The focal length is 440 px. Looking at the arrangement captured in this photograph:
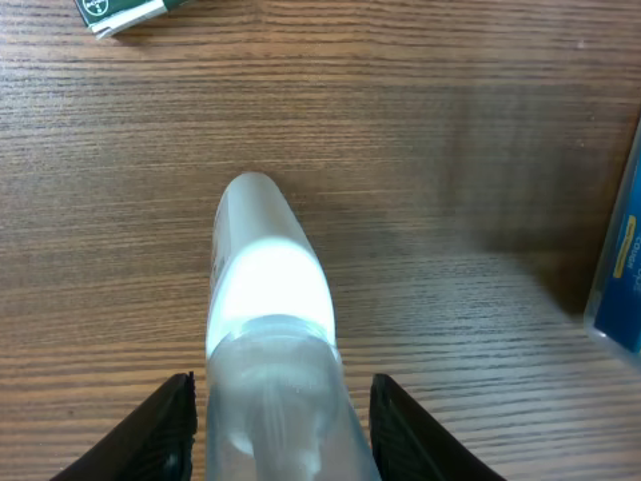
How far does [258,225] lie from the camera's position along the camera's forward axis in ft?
0.372

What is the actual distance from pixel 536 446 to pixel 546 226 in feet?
0.484

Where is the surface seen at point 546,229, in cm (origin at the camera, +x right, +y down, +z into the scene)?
(11.2, -0.6, 22.5)

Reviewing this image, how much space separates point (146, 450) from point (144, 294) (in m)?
0.140

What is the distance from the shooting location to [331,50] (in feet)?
0.575

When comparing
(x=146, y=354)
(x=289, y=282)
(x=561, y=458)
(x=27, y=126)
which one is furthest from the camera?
(x=561, y=458)

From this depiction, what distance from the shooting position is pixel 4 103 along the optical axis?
155 mm

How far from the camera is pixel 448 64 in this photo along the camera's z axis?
18.8cm

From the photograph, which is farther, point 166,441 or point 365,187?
point 365,187

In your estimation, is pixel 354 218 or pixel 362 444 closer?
pixel 362 444

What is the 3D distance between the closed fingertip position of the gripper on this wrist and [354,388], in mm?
150

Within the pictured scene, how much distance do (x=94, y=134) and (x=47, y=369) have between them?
114 mm

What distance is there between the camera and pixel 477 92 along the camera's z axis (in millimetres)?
194

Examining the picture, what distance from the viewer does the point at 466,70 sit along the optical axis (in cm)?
19.0

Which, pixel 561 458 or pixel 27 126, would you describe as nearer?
pixel 27 126

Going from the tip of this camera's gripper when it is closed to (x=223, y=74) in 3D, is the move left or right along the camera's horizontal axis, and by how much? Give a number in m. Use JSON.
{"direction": "left", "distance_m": 0.030}

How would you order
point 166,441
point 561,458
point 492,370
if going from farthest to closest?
point 561,458
point 492,370
point 166,441

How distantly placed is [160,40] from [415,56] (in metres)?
0.103

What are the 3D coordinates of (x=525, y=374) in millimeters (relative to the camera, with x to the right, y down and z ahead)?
(116, 77, 256)

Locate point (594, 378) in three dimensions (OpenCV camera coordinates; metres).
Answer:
(0.162, 0.082, 0.269)

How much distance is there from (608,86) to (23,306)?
281mm

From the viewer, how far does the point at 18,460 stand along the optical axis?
205 millimetres

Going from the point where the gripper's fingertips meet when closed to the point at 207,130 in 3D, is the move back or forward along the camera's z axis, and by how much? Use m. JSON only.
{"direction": "forward", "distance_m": 0.080}

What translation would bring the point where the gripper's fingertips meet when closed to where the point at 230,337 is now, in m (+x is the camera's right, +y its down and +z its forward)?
(-0.011, -0.012, 0.000)

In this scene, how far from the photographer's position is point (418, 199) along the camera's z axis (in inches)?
8.07

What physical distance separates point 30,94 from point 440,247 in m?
0.189

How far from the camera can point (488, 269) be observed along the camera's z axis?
226 mm
